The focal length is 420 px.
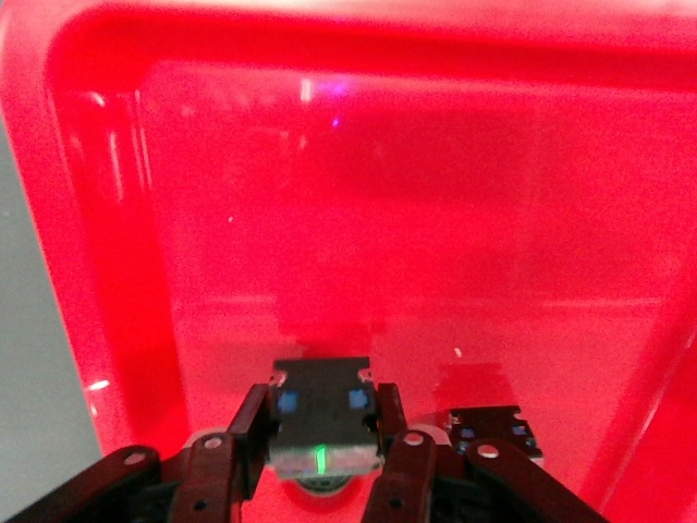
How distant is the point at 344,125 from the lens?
14.2 centimetres

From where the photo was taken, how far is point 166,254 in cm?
16.0

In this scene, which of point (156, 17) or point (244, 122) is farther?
point (244, 122)

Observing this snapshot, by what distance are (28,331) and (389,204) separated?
6.27 inches

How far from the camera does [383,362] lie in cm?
18.4

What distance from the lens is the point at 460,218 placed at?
0.156 m

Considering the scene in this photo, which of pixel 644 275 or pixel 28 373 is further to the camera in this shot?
pixel 28 373

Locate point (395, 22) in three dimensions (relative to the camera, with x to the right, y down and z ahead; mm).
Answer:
(12, -65, 112)

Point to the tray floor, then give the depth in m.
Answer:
(437, 219), 0.156 m

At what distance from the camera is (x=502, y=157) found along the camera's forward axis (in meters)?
0.146

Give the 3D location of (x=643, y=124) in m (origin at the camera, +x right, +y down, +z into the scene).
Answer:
(0.097, -0.047, 0.140)

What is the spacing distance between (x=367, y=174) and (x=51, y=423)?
0.622ft

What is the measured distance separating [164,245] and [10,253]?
6.0 centimetres

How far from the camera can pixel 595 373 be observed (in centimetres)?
18.7

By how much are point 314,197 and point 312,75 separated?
0.133 feet

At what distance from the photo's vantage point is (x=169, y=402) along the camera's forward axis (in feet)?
0.607

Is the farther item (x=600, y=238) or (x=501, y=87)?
(x=600, y=238)

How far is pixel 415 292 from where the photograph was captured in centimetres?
16.9
